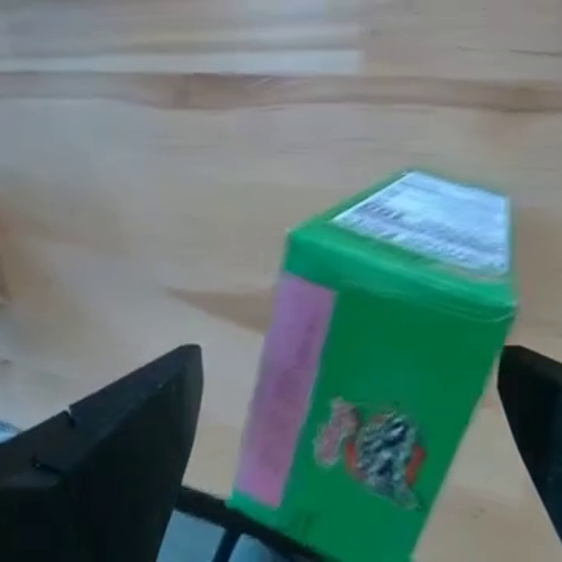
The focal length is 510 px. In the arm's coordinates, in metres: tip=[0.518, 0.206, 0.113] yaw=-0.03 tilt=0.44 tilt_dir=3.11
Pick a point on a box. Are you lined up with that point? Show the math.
Box: at (395, 337)
Going straight down, the gripper lands at: (350, 368)
Error right in the image ≈ 0.012 m
Error up in the image ≈ 0.013 m
Image right, in the arm's axes = (cos(yaw), sin(yaw)) = (cos(-0.03), sin(-0.03)) = (1.000, -0.030)
Image up, in the arm's axes = (-sin(yaw), cos(yaw)) = (0.030, 1.000)
Move = error right × image right + error up × image up = 0.012 × (1.000, -0.030) + 0.013 × (0.030, 1.000) = (0.012, 0.013) m
Goal = tip + move = (0.518, 0.206) + (0.012, 0.013) = (0.530, 0.219) m
Length of the move = √(0.012² + 0.013²) = 0.018 m
Lined up (within 0.02 m)? 0.018 < 0.02, so yes
